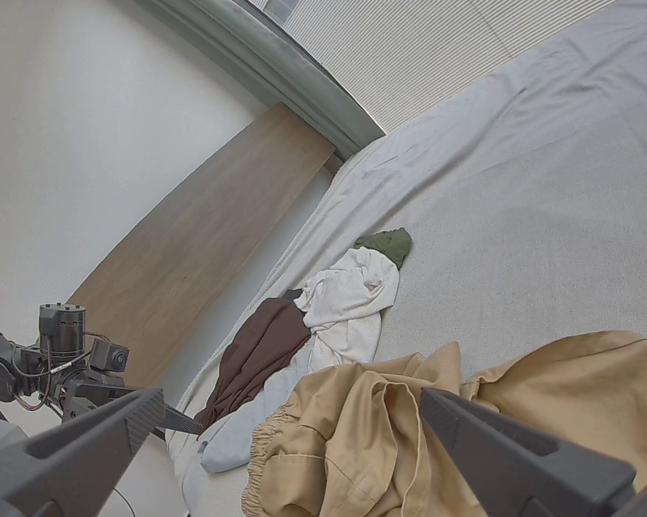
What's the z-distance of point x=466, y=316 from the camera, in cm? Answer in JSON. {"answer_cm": 31.4}
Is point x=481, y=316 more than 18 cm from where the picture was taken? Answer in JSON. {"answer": true}
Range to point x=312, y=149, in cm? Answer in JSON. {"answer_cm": 131.8}
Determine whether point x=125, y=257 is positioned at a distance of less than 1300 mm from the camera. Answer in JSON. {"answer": true}
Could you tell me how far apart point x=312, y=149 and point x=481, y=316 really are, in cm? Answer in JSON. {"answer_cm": 120.9}
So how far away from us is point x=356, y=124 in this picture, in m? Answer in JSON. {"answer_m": 1.240}
